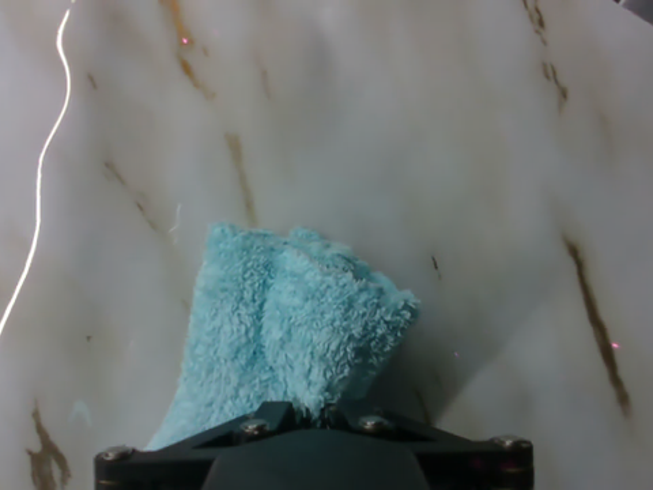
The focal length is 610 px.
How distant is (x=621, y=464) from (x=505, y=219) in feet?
0.43

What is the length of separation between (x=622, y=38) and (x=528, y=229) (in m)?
0.11

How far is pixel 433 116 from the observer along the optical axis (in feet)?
1.00

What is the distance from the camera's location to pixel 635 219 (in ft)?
0.99

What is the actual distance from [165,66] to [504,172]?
176 millimetres

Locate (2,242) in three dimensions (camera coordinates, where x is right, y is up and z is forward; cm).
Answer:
(-15.9, 0.1, 30.3)

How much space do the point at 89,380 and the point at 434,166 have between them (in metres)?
0.20

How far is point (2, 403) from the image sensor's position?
301mm

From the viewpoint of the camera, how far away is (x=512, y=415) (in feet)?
0.98

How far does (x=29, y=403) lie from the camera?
301mm

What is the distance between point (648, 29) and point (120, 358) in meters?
0.31

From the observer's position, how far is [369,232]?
11.90 inches

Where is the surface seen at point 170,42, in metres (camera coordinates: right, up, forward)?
(-0.078, 0.101, 0.306)

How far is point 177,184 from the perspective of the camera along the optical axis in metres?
0.30

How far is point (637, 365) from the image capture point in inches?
11.85

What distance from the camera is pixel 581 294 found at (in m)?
0.30

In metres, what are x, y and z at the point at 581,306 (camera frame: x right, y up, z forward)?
(0.125, -0.030, 0.302)

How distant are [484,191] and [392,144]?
51 millimetres
